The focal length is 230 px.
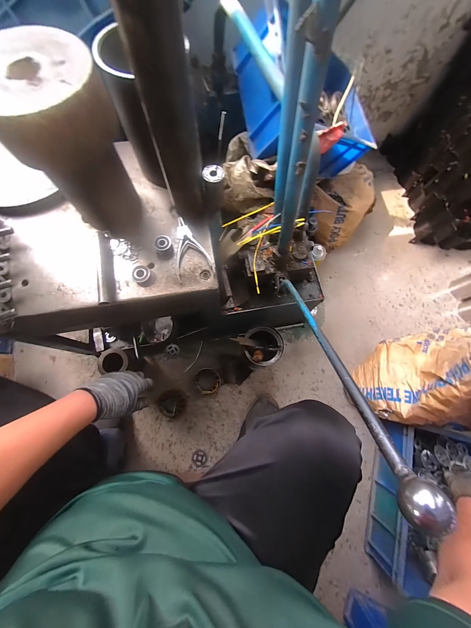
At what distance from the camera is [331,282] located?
914mm

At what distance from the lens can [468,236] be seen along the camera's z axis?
89.5cm

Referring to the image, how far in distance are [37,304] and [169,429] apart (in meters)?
0.55

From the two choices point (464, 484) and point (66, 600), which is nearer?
point (66, 600)

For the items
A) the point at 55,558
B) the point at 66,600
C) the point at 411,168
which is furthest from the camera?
the point at 411,168

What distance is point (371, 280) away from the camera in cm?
92.3

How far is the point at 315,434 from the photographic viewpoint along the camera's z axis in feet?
0.96

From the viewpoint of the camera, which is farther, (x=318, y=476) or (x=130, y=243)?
(x=130, y=243)

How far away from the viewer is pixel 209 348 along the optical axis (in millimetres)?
826

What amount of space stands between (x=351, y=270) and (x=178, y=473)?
958 millimetres

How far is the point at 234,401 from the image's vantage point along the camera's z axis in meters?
0.79

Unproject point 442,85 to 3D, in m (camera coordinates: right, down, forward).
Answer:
(0.768, -0.846, 0.854)

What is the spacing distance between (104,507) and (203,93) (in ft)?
2.81

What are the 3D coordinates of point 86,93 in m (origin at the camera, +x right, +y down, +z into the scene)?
(-0.168, -0.248, 0.260)

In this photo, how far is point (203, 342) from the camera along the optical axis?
2.707 feet

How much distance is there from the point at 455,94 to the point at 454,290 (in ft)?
2.29

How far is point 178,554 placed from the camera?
261mm

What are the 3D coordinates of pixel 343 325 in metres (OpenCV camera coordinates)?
(0.409, 0.043, 0.875)

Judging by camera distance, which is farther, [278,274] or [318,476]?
[278,274]

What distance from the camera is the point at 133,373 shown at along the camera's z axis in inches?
19.48

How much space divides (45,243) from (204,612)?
608mm

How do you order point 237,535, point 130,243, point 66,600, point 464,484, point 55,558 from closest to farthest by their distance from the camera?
point 66,600, point 55,558, point 237,535, point 130,243, point 464,484

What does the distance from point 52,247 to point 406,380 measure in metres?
0.94
